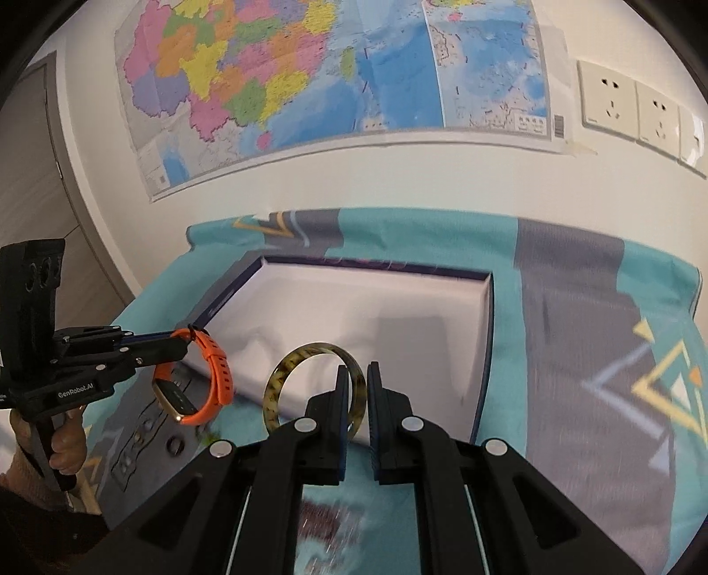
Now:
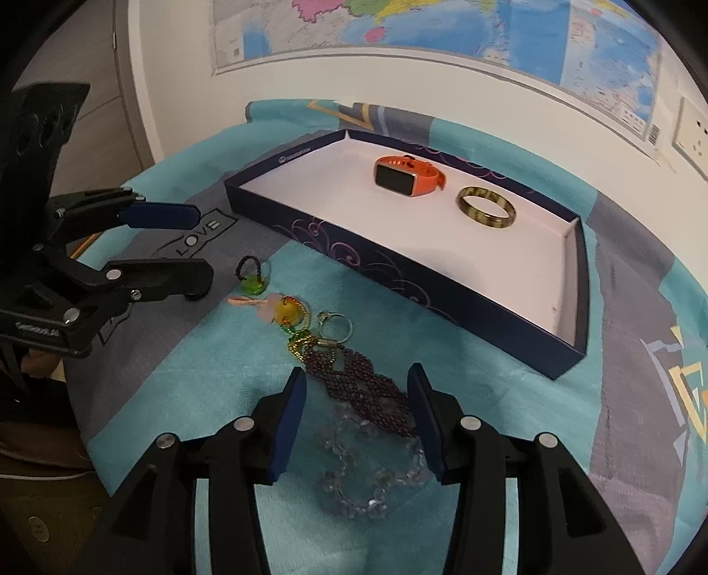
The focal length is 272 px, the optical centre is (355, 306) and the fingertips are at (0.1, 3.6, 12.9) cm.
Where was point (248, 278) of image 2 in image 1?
[204, 436]
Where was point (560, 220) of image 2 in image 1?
[474, 283]
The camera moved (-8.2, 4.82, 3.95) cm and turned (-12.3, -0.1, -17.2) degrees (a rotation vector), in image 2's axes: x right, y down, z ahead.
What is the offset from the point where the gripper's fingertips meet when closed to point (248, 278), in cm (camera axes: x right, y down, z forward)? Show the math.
Same point in image 1: (204, 436)
Lens distortion: too large to triangulate
Depth ~ 16.8 cm
Right of the camera ~ -7.1 cm
Down from the camera ~ -1.8 cm
From the fingertips = (right, down, depth) - fingertips = (-7.1, -1.8, 16.8) - (0.1, 3.6, 12.9) = (-7.2, -5.4, 3.9) cm
Would closing now pinch that exact spot? no
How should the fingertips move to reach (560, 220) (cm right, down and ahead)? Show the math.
Same point in image 1: (474, 283)
Lens distortion: too large to triangulate
Depth ~ 21.4 cm
Right of the camera ~ 21.5 cm
Down from the camera ~ -9.0 cm
From the fingertips = (right, down, depth) - fingertips = (21.5, -9.0, 21.4) - (0.1, 3.6, 12.9) = (21.4, -12.6, 8.5) cm
Would closing now pinch that exact spot? no
